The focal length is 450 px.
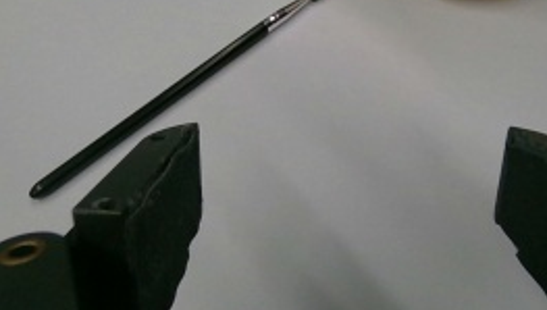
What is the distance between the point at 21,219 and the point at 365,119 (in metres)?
0.130

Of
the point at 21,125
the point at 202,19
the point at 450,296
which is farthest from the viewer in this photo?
the point at 202,19

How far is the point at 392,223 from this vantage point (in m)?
0.151

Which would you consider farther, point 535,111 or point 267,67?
point 267,67

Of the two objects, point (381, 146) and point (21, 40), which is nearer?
point (381, 146)

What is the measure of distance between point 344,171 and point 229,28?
9.2cm

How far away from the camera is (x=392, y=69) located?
0.185m

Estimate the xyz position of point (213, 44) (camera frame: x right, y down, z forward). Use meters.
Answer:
(-0.027, -0.050, 0.204)

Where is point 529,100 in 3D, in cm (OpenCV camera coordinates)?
(10.1, -2.1, 17.1)

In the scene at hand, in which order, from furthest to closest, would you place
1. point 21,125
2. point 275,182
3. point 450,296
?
1. point 21,125
2. point 275,182
3. point 450,296

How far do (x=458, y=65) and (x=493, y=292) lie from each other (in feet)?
0.305

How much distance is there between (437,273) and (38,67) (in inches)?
7.34

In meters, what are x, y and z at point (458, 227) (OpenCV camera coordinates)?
(0.062, 0.024, 0.148)

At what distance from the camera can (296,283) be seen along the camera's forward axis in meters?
0.145

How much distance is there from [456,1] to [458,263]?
12.6 centimetres

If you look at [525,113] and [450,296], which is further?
[525,113]

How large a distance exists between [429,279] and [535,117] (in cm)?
7.9

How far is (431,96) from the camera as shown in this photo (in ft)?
0.578

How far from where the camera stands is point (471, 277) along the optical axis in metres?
0.140

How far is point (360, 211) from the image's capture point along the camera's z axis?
15.5cm

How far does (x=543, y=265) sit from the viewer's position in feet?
0.273

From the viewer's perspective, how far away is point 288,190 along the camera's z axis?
0.532 ft

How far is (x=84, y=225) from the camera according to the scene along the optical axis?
0.227 ft
